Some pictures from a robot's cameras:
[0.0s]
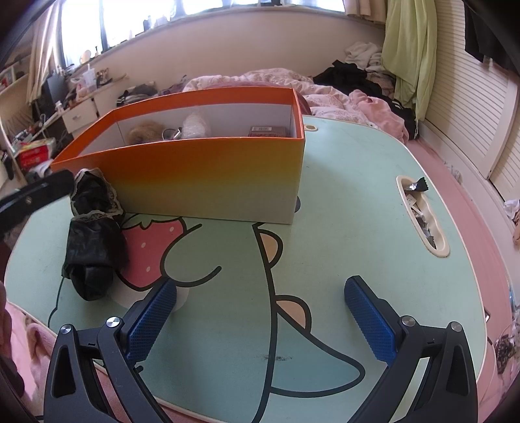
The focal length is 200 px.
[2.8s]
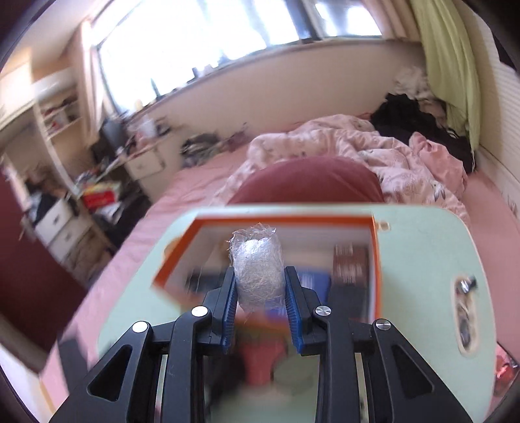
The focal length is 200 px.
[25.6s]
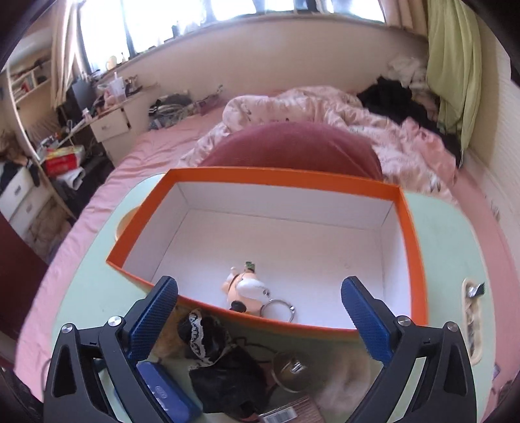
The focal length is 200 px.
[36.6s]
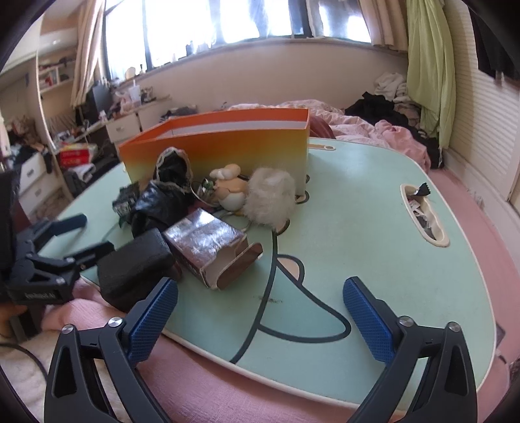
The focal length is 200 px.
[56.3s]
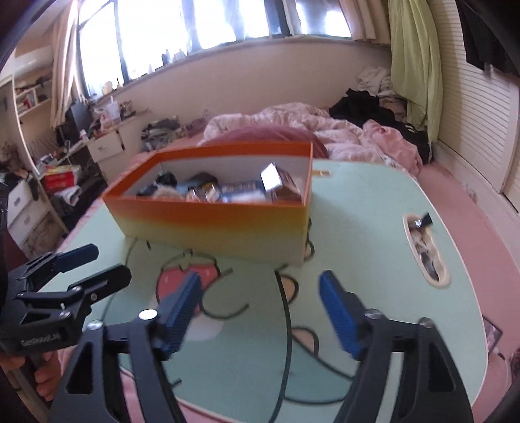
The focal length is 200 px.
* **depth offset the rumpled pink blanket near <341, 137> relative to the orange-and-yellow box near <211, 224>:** 38.9 centimeters.
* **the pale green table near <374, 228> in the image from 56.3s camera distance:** 20.9 centimeters.
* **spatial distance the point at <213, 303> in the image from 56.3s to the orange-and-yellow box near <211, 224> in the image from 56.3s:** 7.2 centimeters.
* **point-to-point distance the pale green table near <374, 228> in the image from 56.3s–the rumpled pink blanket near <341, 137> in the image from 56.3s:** 47.5 centimeters.
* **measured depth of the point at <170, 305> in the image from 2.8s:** 28.4 centimeters.
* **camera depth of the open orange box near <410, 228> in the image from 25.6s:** 12.9 centimeters.
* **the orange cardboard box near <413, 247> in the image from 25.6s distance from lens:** 12.1 centimeters.
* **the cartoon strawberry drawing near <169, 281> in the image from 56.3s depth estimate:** 18.9 centimeters.
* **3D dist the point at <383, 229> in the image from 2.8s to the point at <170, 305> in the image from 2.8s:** 36.2 centimeters.
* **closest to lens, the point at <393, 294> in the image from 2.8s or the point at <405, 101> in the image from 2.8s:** The point at <393, 294> in the image from 2.8s.
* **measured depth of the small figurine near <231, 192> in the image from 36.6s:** 18.6 centimeters.
